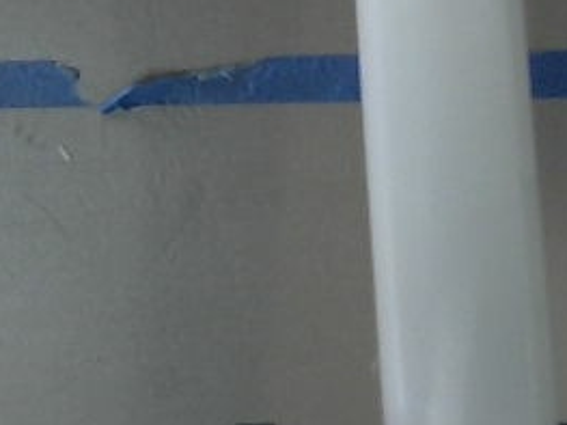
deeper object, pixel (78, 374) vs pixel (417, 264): Pixel (78, 374).
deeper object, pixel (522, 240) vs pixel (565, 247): Pixel (565, 247).
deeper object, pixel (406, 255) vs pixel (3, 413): Pixel (3, 413).
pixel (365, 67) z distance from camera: 0.134 m.
